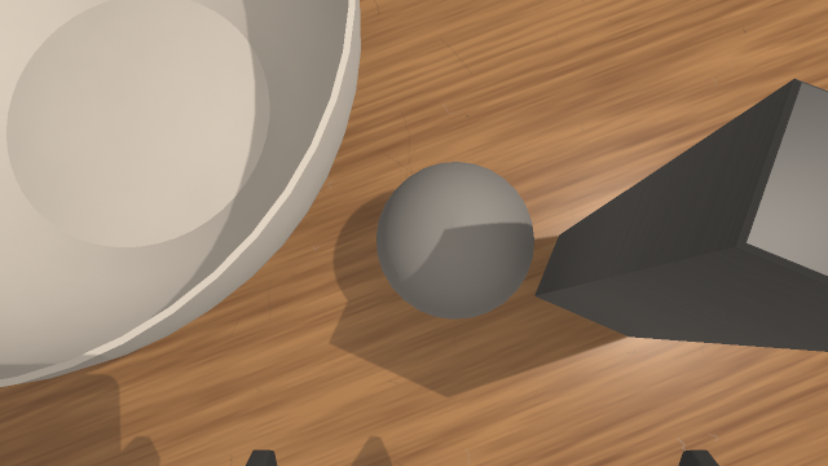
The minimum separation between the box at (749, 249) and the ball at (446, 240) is 0.010 m.
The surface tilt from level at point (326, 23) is 54°.
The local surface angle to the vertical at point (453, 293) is 43°.
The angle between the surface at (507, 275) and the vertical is 39°.
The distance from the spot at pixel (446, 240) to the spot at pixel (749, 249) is 0.098 m.
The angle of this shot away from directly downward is 10°.
